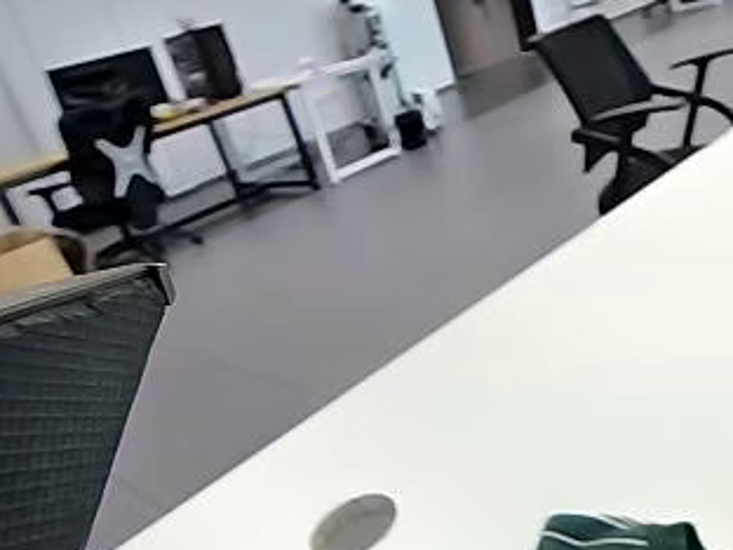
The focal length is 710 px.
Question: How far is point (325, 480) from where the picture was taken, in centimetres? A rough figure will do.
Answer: 51 centimetres

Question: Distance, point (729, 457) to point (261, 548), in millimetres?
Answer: 292 millimetres

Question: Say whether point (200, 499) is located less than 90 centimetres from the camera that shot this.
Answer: yes

